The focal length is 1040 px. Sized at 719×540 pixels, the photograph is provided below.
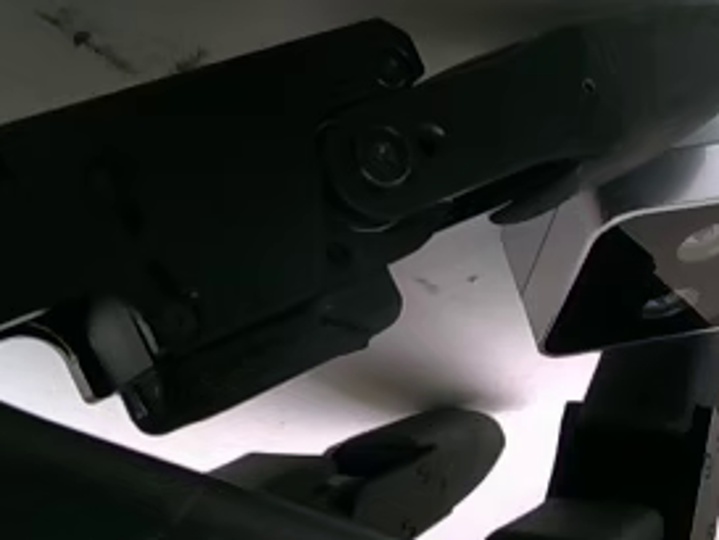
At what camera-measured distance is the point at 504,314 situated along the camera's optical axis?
0.201 m

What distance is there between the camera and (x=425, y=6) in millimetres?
123

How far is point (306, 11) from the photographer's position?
12.0 centimetres

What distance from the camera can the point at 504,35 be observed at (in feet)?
0.427

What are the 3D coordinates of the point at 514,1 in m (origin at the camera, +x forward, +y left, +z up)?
(0.125, -0.019, 0.032)

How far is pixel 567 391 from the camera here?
24.4 cm

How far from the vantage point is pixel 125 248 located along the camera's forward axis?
0.081 metres

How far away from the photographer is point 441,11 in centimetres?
12.4

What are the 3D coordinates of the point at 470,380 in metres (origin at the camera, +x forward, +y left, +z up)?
(0.225, -0.024, -0.024)

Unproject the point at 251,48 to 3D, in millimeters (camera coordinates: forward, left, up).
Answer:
(124, 12, 25)

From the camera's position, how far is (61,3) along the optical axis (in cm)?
11.3

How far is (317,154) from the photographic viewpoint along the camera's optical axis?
9.0 cm
